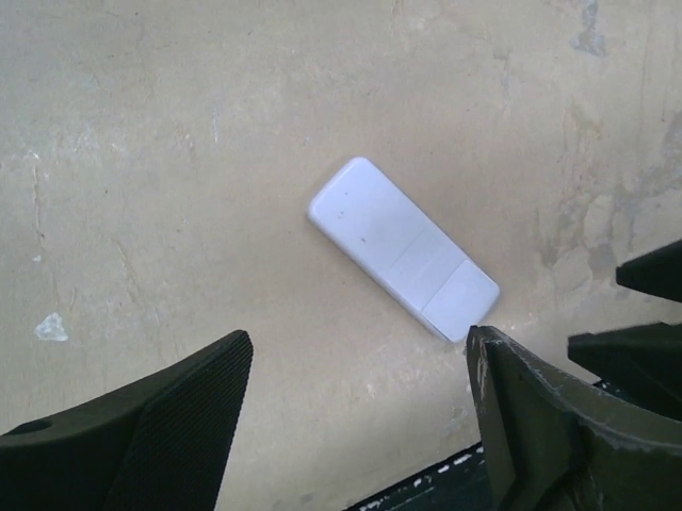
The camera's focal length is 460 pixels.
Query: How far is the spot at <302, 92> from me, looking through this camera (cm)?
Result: 30.5 cm
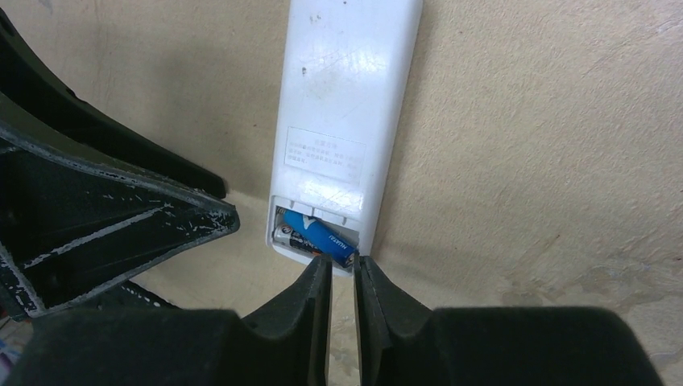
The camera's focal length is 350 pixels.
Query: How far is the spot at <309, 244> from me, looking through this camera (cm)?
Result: 17.3 cm
